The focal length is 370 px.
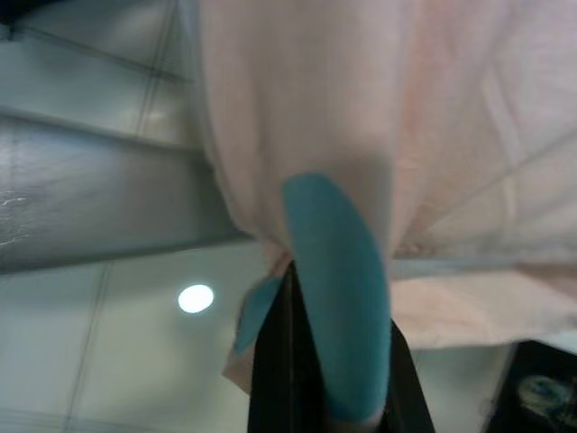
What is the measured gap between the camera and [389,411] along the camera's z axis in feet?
0.207

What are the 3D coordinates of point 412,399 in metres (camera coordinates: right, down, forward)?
(0.023, 0.034, 0.068)

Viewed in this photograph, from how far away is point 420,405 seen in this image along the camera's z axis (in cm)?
6.9

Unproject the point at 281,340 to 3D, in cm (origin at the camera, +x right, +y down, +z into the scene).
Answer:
(-0.2, 2.2, 6.4)

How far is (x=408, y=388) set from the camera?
0.221 ft

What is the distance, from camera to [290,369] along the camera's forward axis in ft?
0.203

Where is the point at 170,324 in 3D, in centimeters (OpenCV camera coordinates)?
(-26.4, 24.4, 80.2)

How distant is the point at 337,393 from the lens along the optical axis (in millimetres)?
64

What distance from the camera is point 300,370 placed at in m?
0.063

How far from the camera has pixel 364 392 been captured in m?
0.062

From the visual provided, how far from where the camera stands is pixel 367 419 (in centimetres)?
6.4

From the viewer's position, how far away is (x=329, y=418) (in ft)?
0.219
